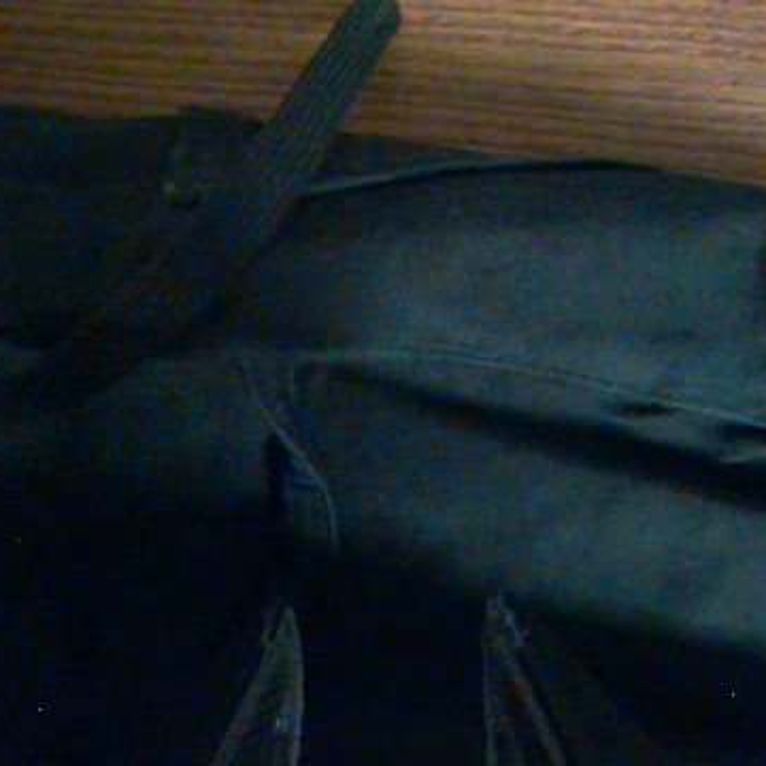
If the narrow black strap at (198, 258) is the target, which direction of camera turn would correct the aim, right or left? Left.
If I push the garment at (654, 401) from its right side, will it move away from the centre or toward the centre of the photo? Toward the centre.
